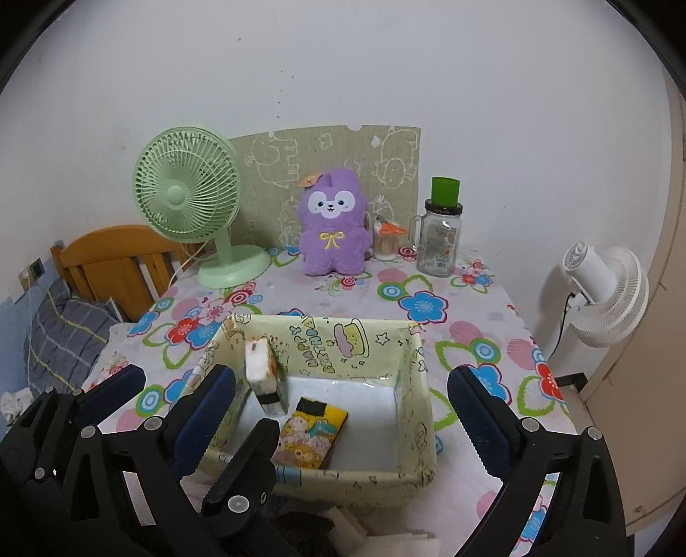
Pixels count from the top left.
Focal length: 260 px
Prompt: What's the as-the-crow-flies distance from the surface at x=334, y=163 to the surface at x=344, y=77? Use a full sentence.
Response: Between the surface at x=334, y=163 and the surface at x=344, y=77, the distance is 201 millimeters.

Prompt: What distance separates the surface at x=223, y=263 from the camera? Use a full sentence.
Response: From the viewpoint of this photo, the surface at x=223, y=263 is 532 millimeters away.

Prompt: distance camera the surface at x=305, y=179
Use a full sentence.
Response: In camera coordinates, the surface at x=305, y=179 has a depth of 519 millimeters.

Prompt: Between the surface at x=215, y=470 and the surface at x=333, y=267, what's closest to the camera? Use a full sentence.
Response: Weighing the surface at x=215, y=470 against the surface at x=333, y=267 for camera distance, the nearer is the surface at x=215, y=470.

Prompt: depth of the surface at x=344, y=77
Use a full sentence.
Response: The z-distance from the camera to the surface at x=344, y=77 is 411 millimeters.

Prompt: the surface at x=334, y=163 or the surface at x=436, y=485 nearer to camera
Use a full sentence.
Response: Measured from the camera, the closer of the surface at x=334, y=163 and the surface at x=436, y=485 is the surface at x=436, y=485.

